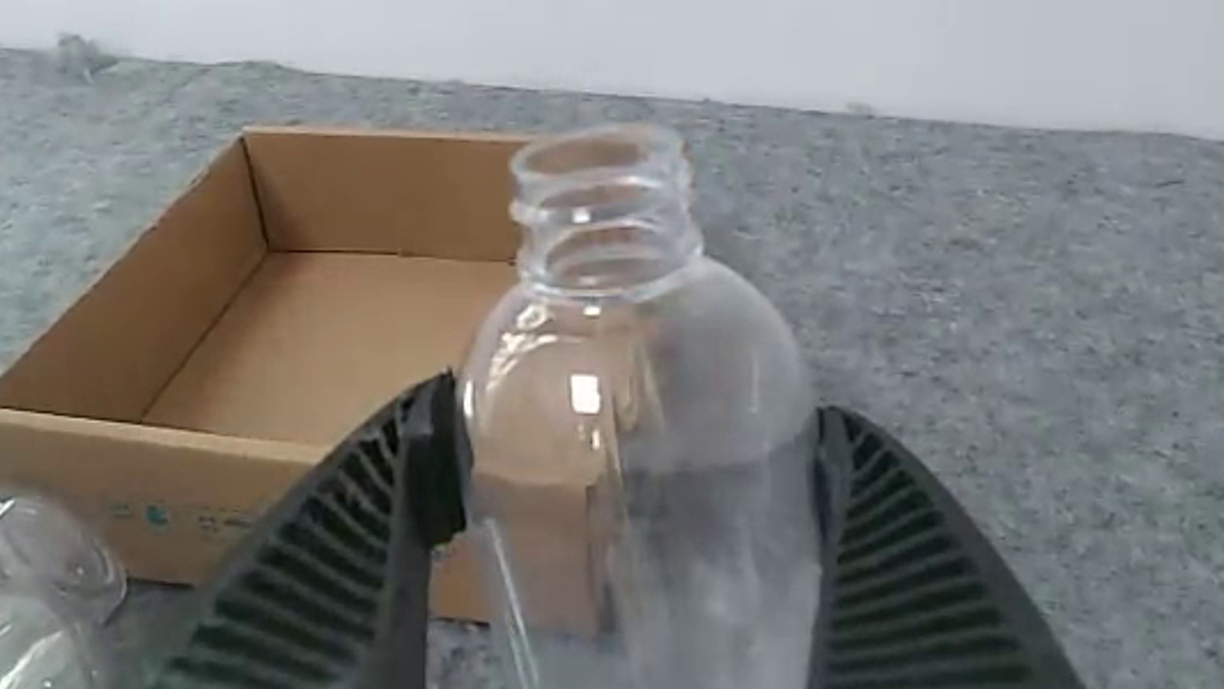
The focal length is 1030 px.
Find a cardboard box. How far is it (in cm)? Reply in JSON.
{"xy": [329, 267], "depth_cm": 36.3}
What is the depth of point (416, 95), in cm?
48.7
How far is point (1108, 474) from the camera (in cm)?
26.5
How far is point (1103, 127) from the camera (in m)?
0.428
